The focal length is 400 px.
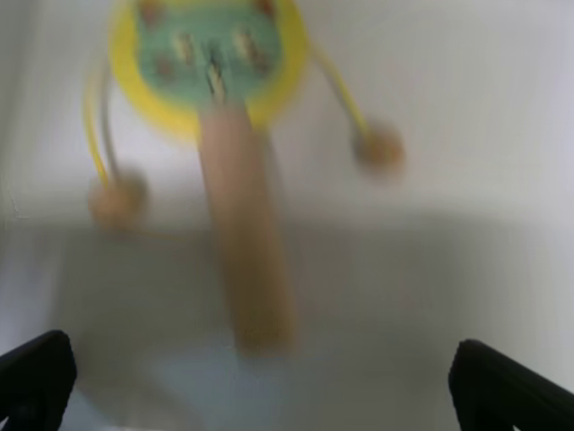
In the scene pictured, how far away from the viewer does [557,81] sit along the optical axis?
0.124 metres

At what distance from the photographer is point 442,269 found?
11.4 centimetres

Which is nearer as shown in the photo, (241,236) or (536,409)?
(536,409)

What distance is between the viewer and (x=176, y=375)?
10.3 cm

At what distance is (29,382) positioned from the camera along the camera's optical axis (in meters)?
0.076

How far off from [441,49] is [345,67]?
0.096 feet

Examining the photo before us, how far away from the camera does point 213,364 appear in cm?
10.4

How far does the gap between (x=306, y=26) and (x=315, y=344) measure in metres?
0.090

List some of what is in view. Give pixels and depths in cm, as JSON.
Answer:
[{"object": "rattle", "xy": [222, 142], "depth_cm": 11.1}]

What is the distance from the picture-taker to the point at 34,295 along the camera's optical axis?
99 mm

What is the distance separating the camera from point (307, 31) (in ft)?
0.385

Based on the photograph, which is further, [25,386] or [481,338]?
[481,338]

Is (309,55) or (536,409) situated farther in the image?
(309,55)

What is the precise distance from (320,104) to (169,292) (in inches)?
2.60

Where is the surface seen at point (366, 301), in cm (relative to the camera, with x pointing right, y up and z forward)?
(2.2, -2.4, 11.2)

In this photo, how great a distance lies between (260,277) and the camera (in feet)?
0.356

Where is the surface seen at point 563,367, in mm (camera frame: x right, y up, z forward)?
(77, -43, 116)

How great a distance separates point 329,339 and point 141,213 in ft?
0.201
